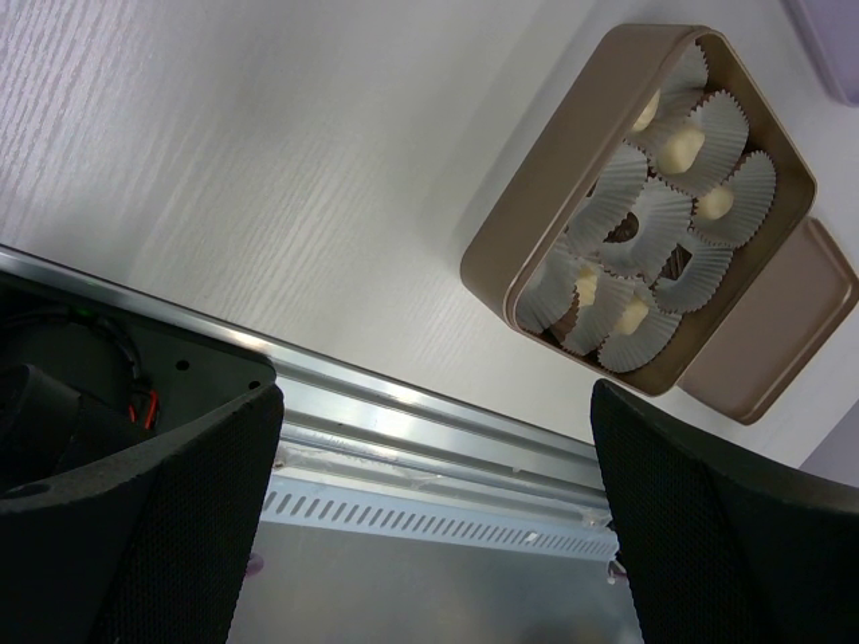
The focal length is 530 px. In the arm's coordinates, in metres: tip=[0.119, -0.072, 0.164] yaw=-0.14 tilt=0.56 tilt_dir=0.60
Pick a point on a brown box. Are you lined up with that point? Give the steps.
Brown box: pixel (634, 59)
Going straight down, the gripper lands at: (305, 226)
Error right in the picture ≈ 0.171 m
Error up in the picture ≈ 0.077 m
Picture right, in the arm's axes = (cos(yaw), sin(yaw)) = (cos(-0.14), sin(-0.14)) = (0.990, -0.140)
Picture up, in the arm's axes = (-sin(yaw), cos(yaw)) = (0.140, 0.990)
Move = error right * picture right + error up * picture up = 0.171 * (0.990, -0.140) + 0.077 * (0.140, 0.990) = (0.180, 0.052) m
New position = tip + move = (0.119, -0.072) + (0.180, 0.052) = (0.299, -0.020) m
Length of the move = sqrt(0.180^2 + 0.052^2) = 0.187 m
Lined up (within 0.02 m)? 0.187 >= 0.02, so no
